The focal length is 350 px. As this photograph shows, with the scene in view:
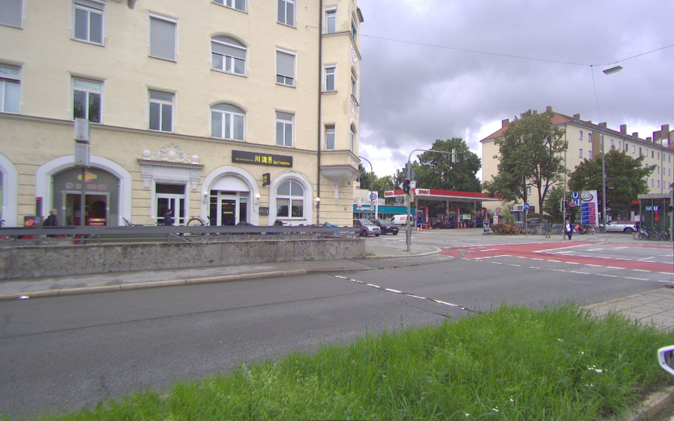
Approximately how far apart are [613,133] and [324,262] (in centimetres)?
7355

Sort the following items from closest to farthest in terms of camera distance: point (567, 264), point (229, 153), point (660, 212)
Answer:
point (567, 264), point (229, 153), point (660, 212)

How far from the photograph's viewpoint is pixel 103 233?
9168 millimetres

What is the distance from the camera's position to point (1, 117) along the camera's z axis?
14014mm

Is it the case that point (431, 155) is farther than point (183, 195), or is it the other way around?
point (431, 155)

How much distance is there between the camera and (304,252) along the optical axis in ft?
38.7

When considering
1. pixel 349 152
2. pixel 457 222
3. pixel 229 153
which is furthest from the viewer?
pixel 457 222

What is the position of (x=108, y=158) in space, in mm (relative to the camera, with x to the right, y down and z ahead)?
(-10622, -2415, 15902)

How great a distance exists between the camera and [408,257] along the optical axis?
12881 mm

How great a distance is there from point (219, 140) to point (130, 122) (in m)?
4.08

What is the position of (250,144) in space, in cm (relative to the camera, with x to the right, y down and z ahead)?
(-496, -368, 1920)

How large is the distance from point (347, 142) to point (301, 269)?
13010mm

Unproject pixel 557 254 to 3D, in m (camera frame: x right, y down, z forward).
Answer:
(9.16, 1.68, 14.54)

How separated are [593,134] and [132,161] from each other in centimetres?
6883

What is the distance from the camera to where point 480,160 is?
68.1 meters

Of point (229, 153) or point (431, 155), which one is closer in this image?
point (229, 153)

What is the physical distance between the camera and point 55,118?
14.8 metres

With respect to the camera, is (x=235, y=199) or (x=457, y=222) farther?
(x=457, y=222)

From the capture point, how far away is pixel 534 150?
43199mm

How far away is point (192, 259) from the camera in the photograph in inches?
392

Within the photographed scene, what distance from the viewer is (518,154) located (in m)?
40.1

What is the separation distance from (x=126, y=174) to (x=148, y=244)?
879cm

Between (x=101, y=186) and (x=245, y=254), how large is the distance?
994 centimetres
